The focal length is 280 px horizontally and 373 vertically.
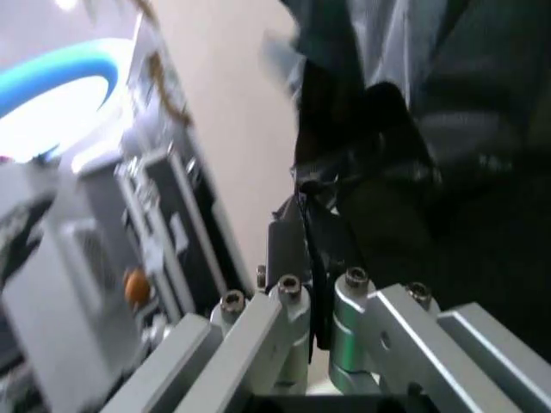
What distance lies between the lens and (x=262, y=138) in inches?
21.82

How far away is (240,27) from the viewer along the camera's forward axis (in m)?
0.506

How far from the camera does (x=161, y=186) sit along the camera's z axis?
1167mm

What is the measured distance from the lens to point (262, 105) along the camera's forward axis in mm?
526

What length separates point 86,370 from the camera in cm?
183.5

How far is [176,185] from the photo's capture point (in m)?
1.192

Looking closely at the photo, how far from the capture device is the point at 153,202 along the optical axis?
3.762 feet

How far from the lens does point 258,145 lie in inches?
22.39

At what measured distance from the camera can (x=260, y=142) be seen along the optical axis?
1.838 feet
